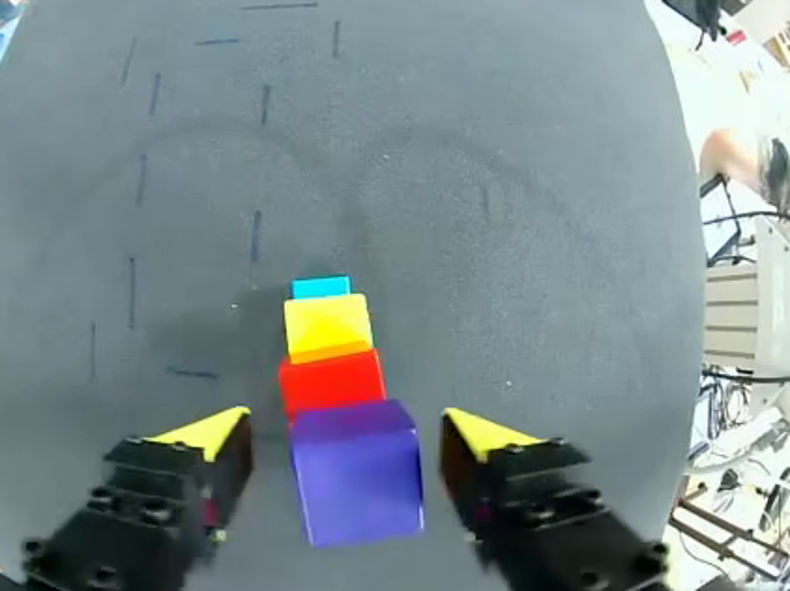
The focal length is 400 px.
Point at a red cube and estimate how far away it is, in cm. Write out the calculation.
Location: (345, 380)
Edge pixels: (283, 392), (380, 371)
Span in the image = √((380 - 283)² + (392 - 371)²) = 99 px
Actual span ≈ 3.0 cm
Depth = focal length · actual span / span in the image = 400 · 3.0 / 99 = 12.1 cm
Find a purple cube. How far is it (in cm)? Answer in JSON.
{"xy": [356, 459], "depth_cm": 8.7}
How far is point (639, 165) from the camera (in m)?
0.252
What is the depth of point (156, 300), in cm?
23.1
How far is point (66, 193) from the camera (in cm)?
23.5
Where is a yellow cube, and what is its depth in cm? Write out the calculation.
Location: (328, 328)
Edge pixels: (286, 332), (370, 324)
Span in the image = √((370 - 286)² + (332 - 324)²) = 84 px
Actual span ≈ 3.2 cm
Depth = focal length · actual span / span in the image = 400 · 3.2 / 84 = 15.2 cm
